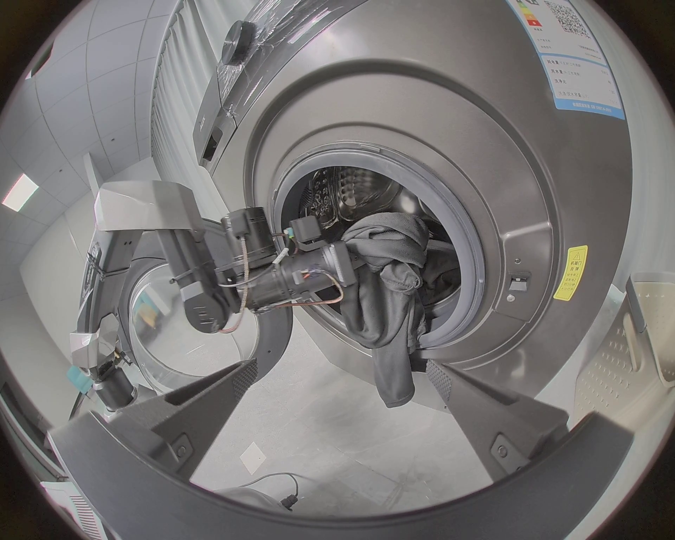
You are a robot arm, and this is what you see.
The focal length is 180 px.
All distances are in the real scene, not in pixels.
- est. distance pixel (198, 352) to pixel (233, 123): 150 centimetres
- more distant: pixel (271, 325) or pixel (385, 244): pixel (271, 325)
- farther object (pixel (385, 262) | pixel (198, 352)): pixel (198, 352)
